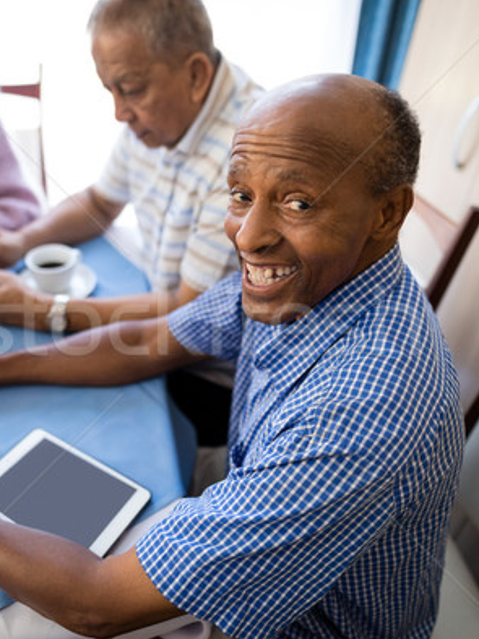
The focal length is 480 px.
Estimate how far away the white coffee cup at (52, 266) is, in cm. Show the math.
Opposite edges: (25, 263), (79, 263)
True size ≈ 13.3 cm
Size in the image = 79 − 25 = 54 px
Distance = focal length × true size / size in the image = 480 × 13.3 / 54 = 118.2 cm
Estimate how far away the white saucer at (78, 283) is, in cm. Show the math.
Opposite edges: (20, 280), (94, 271)
True size ≈ 18.9 cm
Size in the image = √((94 − 20)² + (280 − 271)²) = 75 px
Distance = focal length × true size / size in the image = 480 × 18.9 / 75 = 121.0 cm
